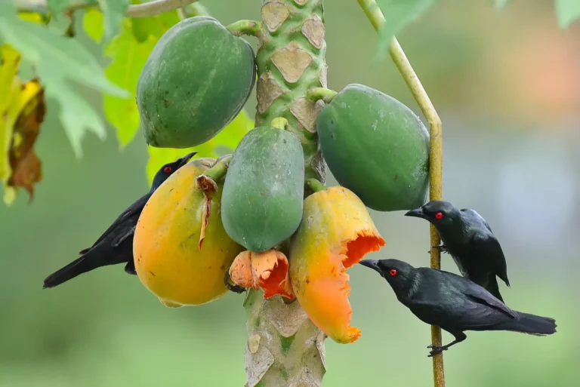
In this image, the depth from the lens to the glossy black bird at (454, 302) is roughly 44 inches.
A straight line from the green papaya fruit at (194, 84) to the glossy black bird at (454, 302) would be 14 inches long.
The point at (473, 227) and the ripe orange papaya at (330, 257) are 8 inches apart.
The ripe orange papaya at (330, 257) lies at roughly 40 inches from the camera.
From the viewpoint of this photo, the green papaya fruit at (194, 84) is 43 inches away.
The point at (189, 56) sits 43 inches from the camera.
